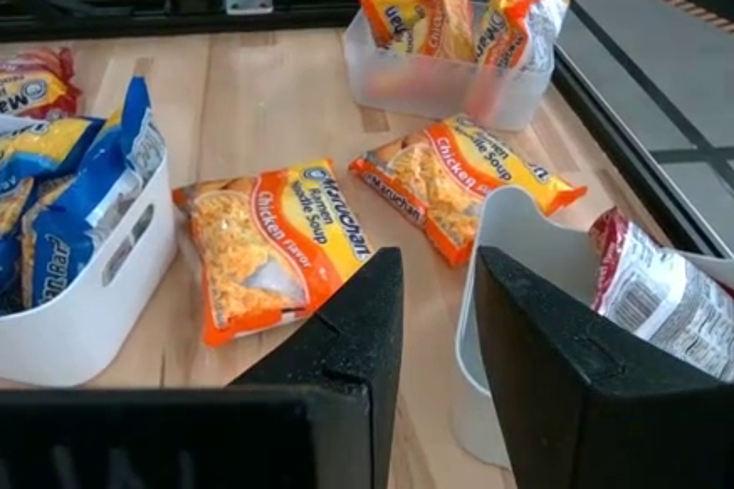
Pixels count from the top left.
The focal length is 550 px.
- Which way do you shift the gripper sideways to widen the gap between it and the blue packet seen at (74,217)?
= right
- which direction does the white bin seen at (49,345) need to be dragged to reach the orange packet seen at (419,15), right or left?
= right
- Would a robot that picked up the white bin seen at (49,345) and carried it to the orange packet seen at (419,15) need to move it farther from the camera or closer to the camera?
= farther
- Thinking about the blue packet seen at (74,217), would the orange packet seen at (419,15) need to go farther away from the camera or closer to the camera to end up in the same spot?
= closer
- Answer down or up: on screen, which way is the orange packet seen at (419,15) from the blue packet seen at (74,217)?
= up
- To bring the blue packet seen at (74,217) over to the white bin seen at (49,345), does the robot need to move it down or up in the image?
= down
